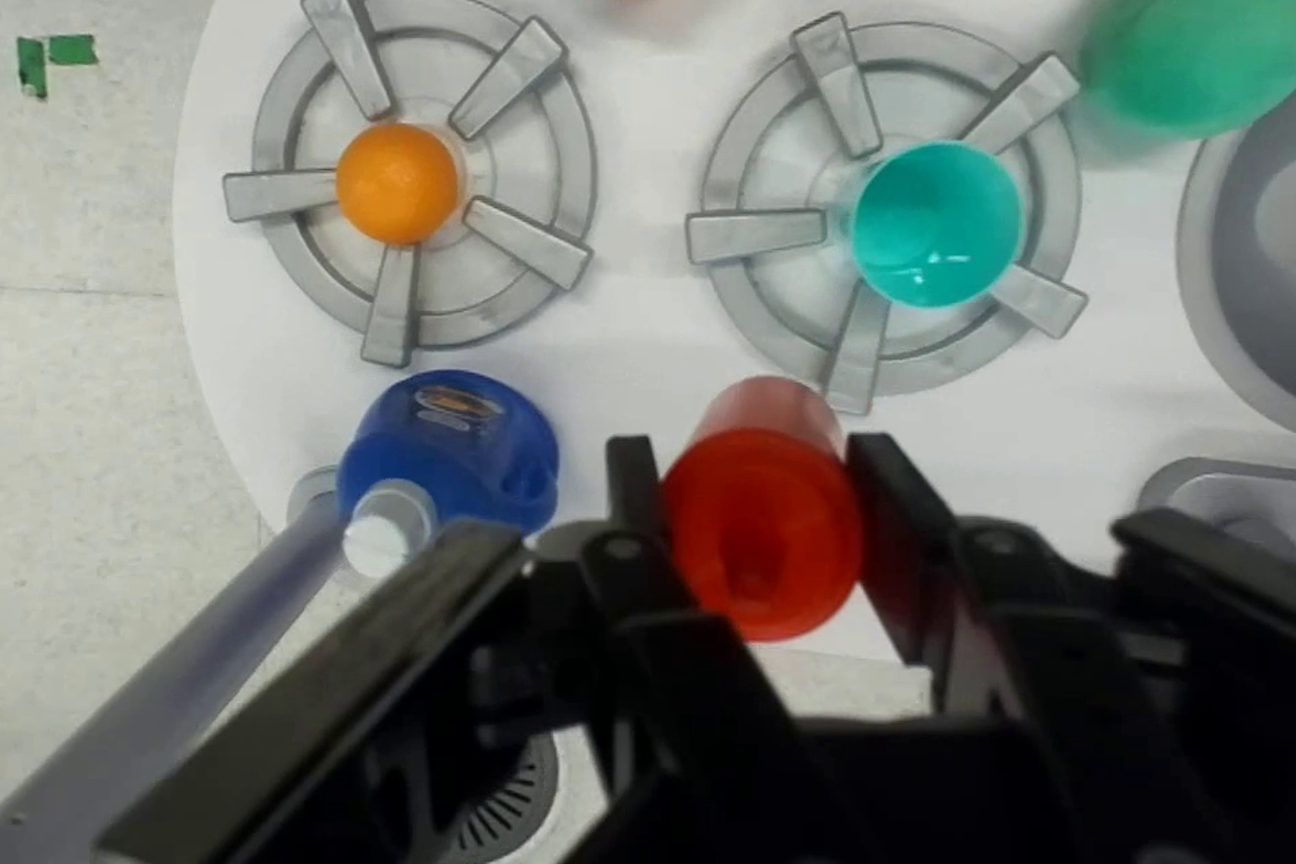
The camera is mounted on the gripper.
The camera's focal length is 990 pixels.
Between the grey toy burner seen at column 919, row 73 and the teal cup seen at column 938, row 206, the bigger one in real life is the grey toy burner.
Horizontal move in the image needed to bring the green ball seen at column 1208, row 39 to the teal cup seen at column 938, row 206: left.
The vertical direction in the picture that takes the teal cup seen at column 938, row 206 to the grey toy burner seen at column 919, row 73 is up.
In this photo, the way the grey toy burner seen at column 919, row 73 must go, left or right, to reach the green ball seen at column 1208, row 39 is right.
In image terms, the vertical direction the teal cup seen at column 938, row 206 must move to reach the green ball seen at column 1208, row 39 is up.
